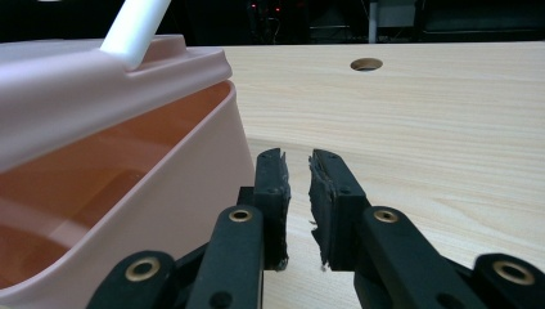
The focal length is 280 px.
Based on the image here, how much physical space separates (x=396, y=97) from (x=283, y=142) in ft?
0.537

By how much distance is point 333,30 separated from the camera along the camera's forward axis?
2175mm

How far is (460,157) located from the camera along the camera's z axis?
0.879 ft

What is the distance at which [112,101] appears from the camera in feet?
0.379

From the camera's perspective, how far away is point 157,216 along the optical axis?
0.134 m

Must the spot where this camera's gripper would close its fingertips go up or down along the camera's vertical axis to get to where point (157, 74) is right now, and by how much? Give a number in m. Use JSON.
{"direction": "up", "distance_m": 0.047}

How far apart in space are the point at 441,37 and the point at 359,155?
103.1 cm

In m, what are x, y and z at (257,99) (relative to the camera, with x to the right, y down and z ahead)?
(-0.021, -0.084, 0.423)

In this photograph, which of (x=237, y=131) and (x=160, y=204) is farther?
(x=237, y=131)

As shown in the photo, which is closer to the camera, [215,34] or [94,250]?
[94,250]

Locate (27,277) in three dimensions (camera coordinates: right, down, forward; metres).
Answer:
(-0.217, 0.109, 0.247)

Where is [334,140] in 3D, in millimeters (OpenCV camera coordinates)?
(73, -16, 320)

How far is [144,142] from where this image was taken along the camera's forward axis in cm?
29.4

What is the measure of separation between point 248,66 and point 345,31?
1887 mm

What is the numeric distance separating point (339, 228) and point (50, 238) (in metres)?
0.320

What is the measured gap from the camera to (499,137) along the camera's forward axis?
0.279 meters

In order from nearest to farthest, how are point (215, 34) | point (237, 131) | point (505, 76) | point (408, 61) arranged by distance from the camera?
point (237, 131)
point (505, 76)
point (408, 61)
point (215, 34)

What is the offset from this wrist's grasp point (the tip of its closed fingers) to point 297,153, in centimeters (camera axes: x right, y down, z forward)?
(2.0, -1.0, 20.2)

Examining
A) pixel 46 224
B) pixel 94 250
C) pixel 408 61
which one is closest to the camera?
pixel 94 250

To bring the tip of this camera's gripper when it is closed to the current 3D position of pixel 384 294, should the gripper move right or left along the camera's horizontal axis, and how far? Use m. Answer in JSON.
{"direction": "right", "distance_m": 0.018}

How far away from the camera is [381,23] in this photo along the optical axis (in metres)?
1.556

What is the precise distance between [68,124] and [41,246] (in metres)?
0.249

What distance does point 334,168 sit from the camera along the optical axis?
90mm

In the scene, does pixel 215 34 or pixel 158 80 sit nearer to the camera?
pixel 158 80

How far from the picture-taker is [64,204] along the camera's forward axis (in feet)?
0.953

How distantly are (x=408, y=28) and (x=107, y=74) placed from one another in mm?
1989

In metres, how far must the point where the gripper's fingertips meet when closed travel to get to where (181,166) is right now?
0.064
